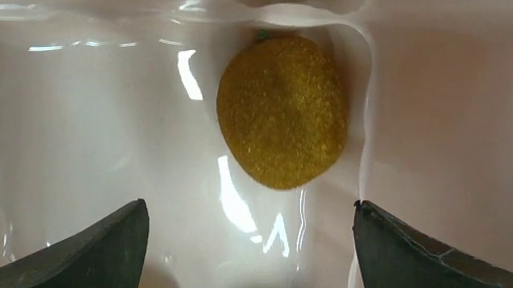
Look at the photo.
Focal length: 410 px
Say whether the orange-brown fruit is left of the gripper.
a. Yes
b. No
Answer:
b
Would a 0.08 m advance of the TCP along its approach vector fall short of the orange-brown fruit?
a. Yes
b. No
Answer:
b
